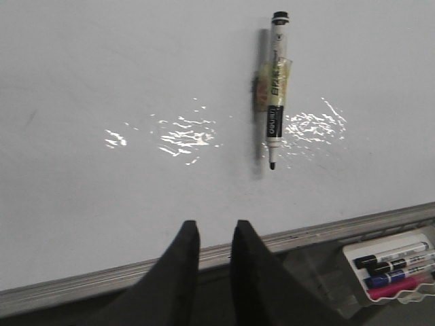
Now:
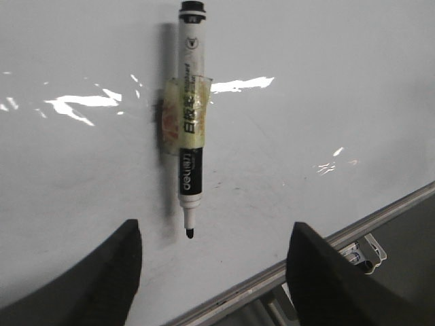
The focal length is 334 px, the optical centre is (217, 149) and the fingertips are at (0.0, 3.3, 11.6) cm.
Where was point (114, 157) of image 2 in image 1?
[225, 111]
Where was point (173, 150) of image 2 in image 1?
[263, 108]
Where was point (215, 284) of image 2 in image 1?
[290, 220]
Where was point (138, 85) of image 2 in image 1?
[243, 68]
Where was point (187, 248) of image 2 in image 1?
[270, 186]
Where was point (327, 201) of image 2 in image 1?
[391, 178]
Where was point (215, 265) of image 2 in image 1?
[290, 205]
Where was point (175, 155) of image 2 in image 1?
[264, 111]
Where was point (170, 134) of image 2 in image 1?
[262, 97]
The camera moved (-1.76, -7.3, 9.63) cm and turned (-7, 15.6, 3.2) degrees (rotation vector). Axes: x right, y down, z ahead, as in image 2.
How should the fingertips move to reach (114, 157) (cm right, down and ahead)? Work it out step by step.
Match in image 1: (225, 111)
Lens distortion: small
Without the rotation = (225, 111) rotated by (7, -15.6, -3.2) degrees = (128, 69)
Parallax in y = 69 − 157 = -88 px
Pixels from centre = 69 − 149 = -80 px
Depth = (focal length × move down − pixels from centre × move ahead) ÷ parallax = (334 × (-7.3) − (-80) × 9.63) ÷ (-88) = (-2438.2 − (-770.4)) ÷ (-88) = -1667.8 ÷ (-88) = 19.0 cm
Right of the camera = (x − centre x) × depth ÷ focal length = (114 − 217) × 19.0 ÷ 334 = -5.9 cm
Down from the camera = (y − centre y) × depth ÷ focal length = (157 − 149) × 19.0 ÷ 334 = 0.5 cm
From the fingertips = (right, down, depth) − fingertips = (-5.9, 0.5, 19.0) − (0.0, 3.3, 11.6) = (-5.9, -2.8, 7.4) cm
Between the fingers? no
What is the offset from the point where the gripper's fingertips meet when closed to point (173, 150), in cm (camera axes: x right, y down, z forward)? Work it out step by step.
Match in image 1: (263, 108)
Lens distortion: small
Without the rotation = (263, 108) rotated by (7, -15.6, -3.2) degrees = (168, 65)
Parallax in y = 65 − 150 = -85 px
Pixels from centre = 65 − 149 = -84 px
Depth = (focal length × move down − pixels from centre × move ahead) ÷ parallax = (334 × (-7.3) − (-84) × 9.63) ÷ (-85) = (-2438.2 − (-808.92)) ÷ (-85) = -1629.28 ÷ (-85) = 19.2 cm
Right of the camera = (x − centre x) × depth ÷ focal length = (173 − 217) × 19.2 ÷ 334 = -2.5 cm
Down from the camera = (y − centre y) × depth ÷ focal length = (150 − 149) × 19.2 ÷ 334 = 0.1 cm
From the fingertips = (right, down, depth) − fingertips = (-2.5, 0.1, 19.2) − (0.0, 3.3, 11.6) = (-2.5, -3.2, 7.6) cm
Between the fingers? no
